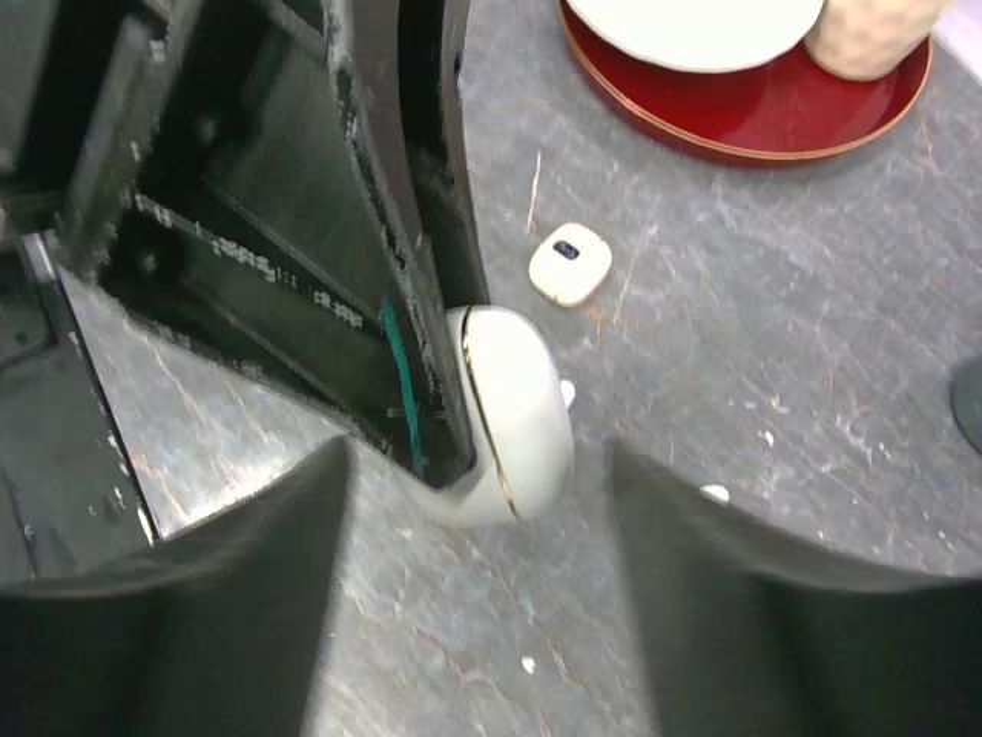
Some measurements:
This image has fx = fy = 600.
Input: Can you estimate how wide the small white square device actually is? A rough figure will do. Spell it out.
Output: Two inches
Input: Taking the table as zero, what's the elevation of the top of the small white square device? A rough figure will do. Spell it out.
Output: One inch
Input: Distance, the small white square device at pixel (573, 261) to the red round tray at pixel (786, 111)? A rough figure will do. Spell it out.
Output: Nine inches
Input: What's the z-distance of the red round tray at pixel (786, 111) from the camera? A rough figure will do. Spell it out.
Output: Eighteen inches
